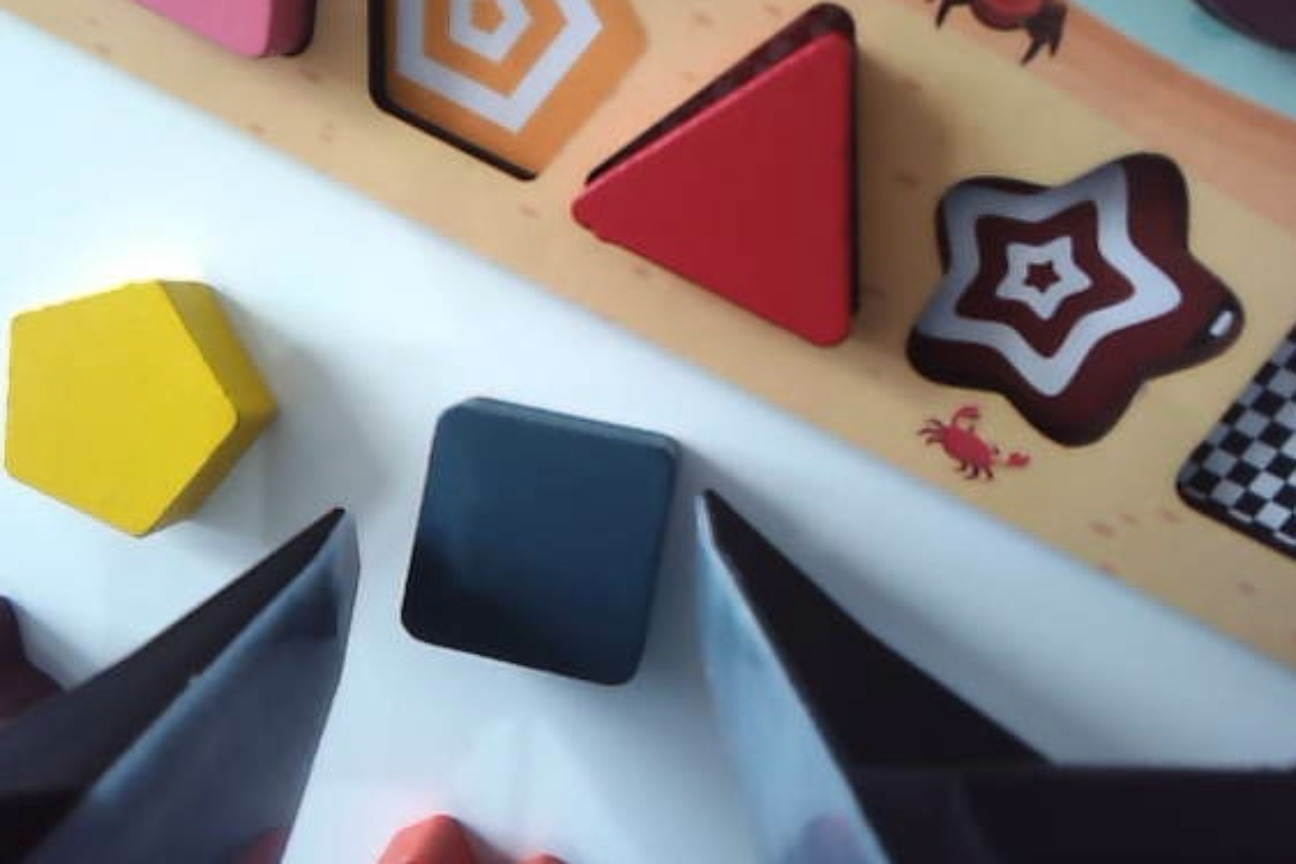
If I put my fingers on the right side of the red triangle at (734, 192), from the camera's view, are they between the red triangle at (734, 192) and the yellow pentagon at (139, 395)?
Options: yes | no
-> no
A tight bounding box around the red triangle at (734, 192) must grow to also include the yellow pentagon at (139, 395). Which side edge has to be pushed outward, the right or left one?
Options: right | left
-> left
